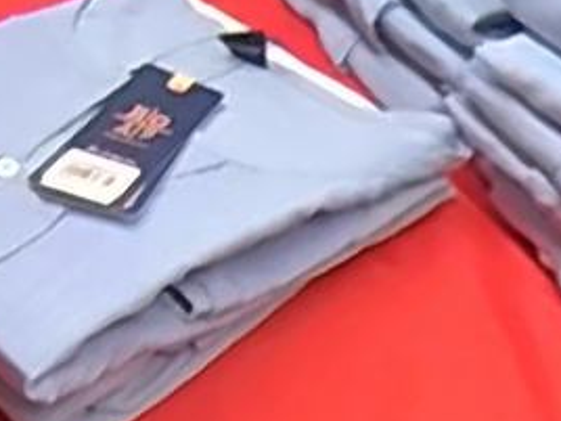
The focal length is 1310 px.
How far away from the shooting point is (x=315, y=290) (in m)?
0.630

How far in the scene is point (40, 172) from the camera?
566 millimetres

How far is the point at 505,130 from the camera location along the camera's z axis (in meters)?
0.615

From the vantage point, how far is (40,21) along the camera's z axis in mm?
685

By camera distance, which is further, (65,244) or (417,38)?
(417,38)

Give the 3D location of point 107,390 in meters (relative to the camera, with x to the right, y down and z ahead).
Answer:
(-0.073, 0.076, 0.552)

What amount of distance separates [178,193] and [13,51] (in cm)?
14.4

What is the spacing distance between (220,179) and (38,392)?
13.7 cm

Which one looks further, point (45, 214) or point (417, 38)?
point (417, 38)

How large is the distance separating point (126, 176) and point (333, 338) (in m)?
0.126

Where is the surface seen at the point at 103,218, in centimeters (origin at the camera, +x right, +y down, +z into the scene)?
(-7.5, 0.4, 55.2)

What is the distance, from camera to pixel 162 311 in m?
0.539

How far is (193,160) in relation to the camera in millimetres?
595

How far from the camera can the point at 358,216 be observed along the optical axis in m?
0.614

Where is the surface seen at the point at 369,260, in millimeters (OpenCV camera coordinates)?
(42, 24, 639)

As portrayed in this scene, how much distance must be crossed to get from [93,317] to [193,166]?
108 mm

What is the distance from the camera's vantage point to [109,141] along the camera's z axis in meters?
0.591

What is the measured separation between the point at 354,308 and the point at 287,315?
0.032 meters

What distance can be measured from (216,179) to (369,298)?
0.323ft

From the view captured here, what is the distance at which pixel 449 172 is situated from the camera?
25.80 inches
